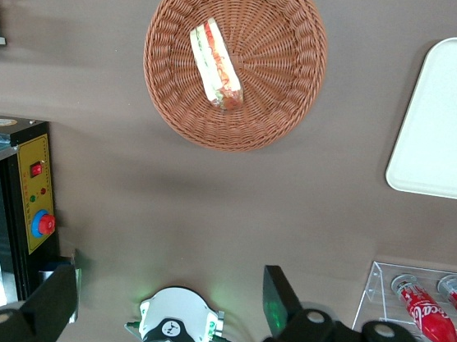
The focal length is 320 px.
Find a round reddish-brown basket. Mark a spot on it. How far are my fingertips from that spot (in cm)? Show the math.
Where the fingertips would meet: at (172, 270), depth: about 16.3 cm
Round reddish-brown basket: at (276, 116), depth: about 55.6 cm
Ahead = object depth - fingertip depth = 55.6 - 16.3 = 39.3 cm
Right of the fingertips: about 15.2 cm
Down from the fingertips: about -14.4 cm
Total distance = sqrt(ahead^2 + right^2 + down^2) = sqrt(39.3^2 + 15.2^2 + (-14.4)^2) = 44.5 cm
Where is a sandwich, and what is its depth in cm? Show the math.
Position in the image: (216, 64)
Edge pixels: (199, 71), (230, 59)
Apparent size = sqrt((230 - 199)^2 + (71 - 59)^2) = 33 px
True size: about 5.1 cm
Depth = focal length * true size / apparent size = 320 * 5.1 / 33 = 49.5 cm
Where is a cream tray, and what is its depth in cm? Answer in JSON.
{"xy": [428, 131], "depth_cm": 55.5}
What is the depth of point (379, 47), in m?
0.523
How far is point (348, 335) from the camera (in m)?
0.102
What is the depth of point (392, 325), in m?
0.097
